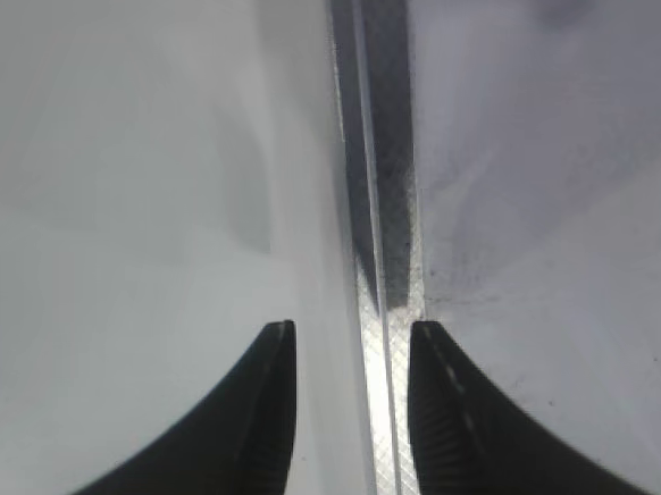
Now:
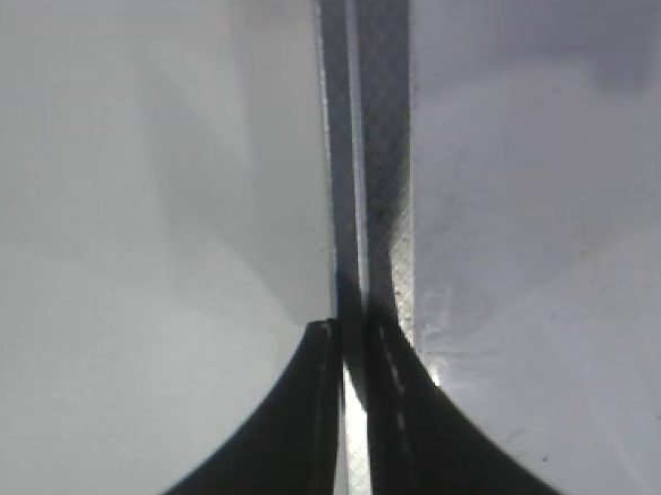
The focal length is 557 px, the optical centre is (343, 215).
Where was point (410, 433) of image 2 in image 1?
on the gripper
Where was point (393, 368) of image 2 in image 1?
on the gripper
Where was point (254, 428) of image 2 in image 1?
on the gripper
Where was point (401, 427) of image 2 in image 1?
on the gripper
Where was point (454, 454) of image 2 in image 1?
on the gripper
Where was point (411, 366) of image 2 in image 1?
on the gripper
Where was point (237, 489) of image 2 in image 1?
on the gripper
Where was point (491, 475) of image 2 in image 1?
on the gripper
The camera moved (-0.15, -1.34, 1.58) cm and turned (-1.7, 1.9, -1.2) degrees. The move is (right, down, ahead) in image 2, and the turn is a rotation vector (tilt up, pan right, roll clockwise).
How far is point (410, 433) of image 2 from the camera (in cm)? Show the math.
In image 1: it moves with the camera, so can't triangulate
Depth by eye ≈ 7.7 cm
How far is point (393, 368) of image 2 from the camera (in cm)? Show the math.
In image 1: it moves with the camera, so can't triangulate
Depth by eye ≈ 9.4 cm
